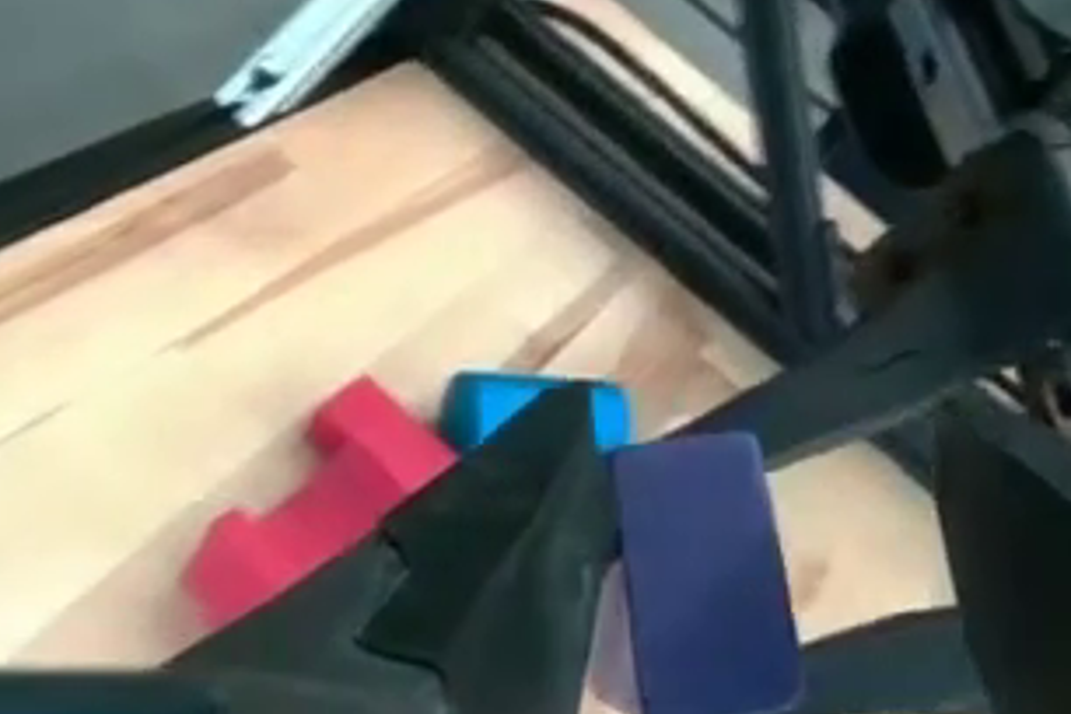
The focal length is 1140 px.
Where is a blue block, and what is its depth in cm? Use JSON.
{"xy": [701, 551], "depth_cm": 10.1}
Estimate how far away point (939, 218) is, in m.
0.175
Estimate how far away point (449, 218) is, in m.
0.465
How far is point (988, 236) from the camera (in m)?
0.163
